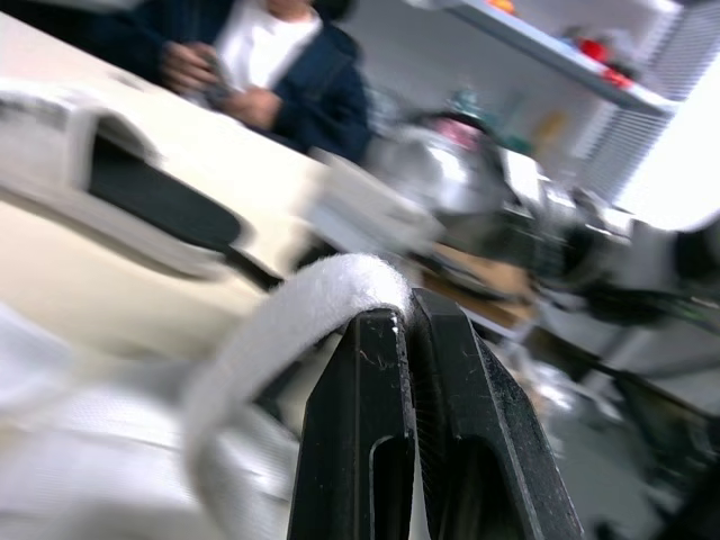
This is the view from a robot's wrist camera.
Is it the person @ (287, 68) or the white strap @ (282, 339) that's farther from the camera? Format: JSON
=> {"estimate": "person"}
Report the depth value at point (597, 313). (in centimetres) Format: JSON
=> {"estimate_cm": 33.5}
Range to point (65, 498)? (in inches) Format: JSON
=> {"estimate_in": 6.5}
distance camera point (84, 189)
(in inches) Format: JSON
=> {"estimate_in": 12.1}
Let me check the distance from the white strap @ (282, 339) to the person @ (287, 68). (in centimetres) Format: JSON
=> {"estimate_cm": 112.8}
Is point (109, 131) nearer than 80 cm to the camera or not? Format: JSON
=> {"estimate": true}
